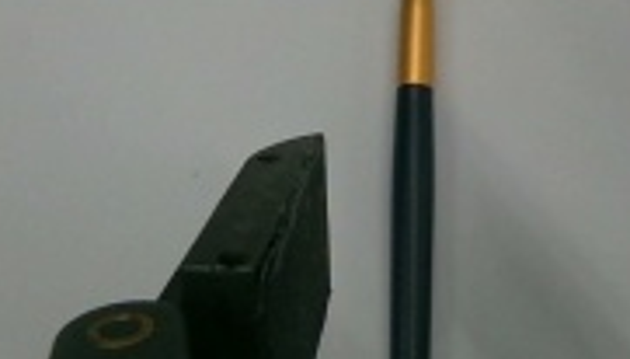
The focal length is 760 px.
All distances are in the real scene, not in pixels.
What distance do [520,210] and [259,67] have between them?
0.060 m

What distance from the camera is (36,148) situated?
0.511 feet

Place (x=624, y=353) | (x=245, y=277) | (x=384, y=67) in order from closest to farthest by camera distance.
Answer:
1. (x=245, y=277)
2. (x=624, y=353)
3. (x=384, y=67)

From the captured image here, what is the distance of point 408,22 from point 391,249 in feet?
0.155

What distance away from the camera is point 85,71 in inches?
6.31

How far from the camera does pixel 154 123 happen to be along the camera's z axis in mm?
155

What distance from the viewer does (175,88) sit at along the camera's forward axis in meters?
0.157

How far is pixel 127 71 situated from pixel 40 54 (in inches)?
0.72

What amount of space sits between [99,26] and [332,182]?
0.060 meters

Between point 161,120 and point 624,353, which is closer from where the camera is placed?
point 624,353

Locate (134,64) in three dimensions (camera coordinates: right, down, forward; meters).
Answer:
(-0.036, -0.023, 0.159)

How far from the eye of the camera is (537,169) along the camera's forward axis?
14.4cm

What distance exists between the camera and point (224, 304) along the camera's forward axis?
7.2 cm

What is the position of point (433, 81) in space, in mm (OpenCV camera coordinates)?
(24, -20, 152)

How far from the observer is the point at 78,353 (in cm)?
6.7

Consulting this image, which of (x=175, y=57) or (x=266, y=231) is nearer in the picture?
(x=266, y=231)

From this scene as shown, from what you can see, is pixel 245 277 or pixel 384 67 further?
pixel 384 67

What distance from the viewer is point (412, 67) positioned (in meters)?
0.151

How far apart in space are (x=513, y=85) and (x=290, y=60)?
46 millimetres

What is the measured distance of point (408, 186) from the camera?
143 millimetres

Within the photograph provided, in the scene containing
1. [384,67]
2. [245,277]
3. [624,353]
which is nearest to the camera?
[245,277]

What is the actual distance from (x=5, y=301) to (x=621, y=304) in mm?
112

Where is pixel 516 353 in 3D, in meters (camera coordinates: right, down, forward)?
(0.036, 0.031, 0.134)
